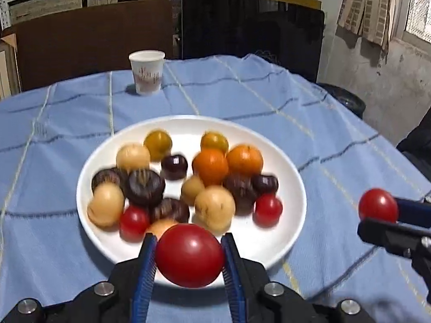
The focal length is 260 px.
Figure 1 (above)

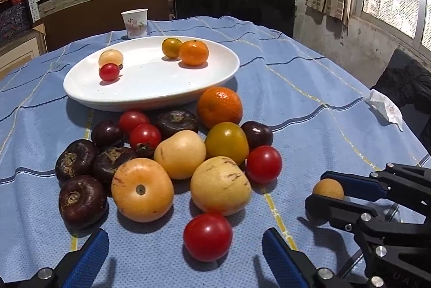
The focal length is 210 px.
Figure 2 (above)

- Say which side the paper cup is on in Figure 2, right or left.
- left
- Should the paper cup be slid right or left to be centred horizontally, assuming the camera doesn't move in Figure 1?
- right
